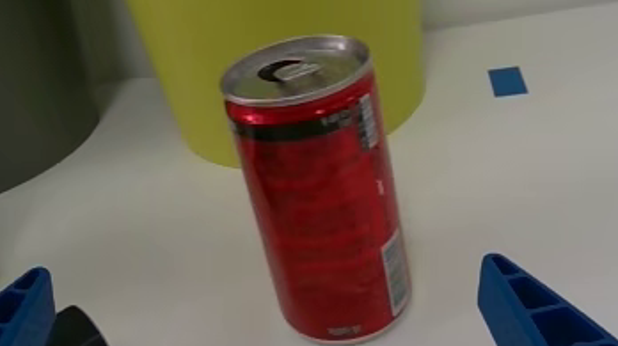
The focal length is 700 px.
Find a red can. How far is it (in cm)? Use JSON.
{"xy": [309, 139], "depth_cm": 22.0}
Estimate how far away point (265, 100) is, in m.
0.218
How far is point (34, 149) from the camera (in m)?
0.436
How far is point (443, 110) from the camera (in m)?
0.404
